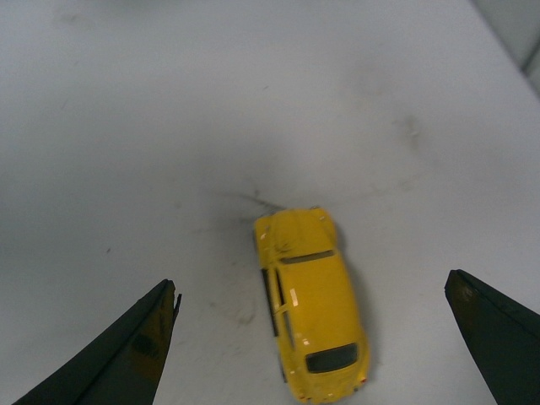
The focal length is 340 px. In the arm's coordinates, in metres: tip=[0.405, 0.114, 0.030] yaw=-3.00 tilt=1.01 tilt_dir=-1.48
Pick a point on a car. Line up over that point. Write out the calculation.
Car: pixel (321, 339)
Where the gripper would land: (267, 329)
Error right in the picture ≈ 0.023 m
Error up in the picture ≈ -0.008 m
Picture right, in the arm's axes = (cos(yaw), sin(yaw)) = (cos(-3.00), sin(-3.00)) = (-0.990, -0.141)
Picture up, in the arm's axes = (-sin(yaw), cos(yaw)) = (0.141, -0.990)
Move = error right × picture right + error up × picture up = 0.023 × (-0.990, -0.141) + (-0.008) × (0.141, -0.990) = (-0.024, 0.005) m
New position = tip + move = (0.405, 0.114) + (-0.024, 0.005) = (0.381, 0.119) m
Distance to move = √((-0.024)² + 0.005²) = 0.025 m
Already lined up (within 0.02 m)? 0.025 ≥ 0.02, so no
